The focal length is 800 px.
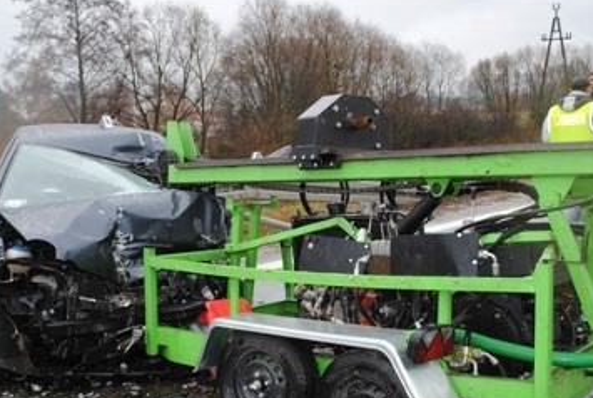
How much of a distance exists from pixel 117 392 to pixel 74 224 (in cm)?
118

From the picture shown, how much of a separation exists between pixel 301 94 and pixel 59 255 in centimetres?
3460

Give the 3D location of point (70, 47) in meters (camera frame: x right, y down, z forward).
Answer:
(-12.81, -8.56, 45.46)

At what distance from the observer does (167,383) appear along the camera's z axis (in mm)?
5498

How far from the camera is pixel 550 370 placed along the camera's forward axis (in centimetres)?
361

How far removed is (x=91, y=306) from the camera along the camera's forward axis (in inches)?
202

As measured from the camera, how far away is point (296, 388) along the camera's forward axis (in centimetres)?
418

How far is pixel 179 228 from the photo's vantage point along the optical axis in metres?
5.53

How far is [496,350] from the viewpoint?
3.90m

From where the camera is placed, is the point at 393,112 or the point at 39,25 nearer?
the point at 393,112

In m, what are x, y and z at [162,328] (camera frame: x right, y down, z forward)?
(-0.86, 0.83, 5.06)

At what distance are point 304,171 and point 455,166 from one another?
0.91 meters

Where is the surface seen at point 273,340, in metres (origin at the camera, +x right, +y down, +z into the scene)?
(-0.13, 0.77, 4.30)

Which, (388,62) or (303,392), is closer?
(303,392)

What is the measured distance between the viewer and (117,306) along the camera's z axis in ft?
17.0

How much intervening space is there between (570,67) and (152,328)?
49.2 metres

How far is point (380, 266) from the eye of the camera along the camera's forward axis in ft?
14.2

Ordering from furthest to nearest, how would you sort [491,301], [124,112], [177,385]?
[124,112], [177,385], [491,301]

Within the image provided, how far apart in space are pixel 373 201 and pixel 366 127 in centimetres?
58

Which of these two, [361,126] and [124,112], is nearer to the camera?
[361,126]

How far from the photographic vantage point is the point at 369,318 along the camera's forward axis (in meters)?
4.48

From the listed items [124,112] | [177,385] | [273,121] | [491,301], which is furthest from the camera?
[124,112]

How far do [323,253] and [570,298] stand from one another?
56.5 inches
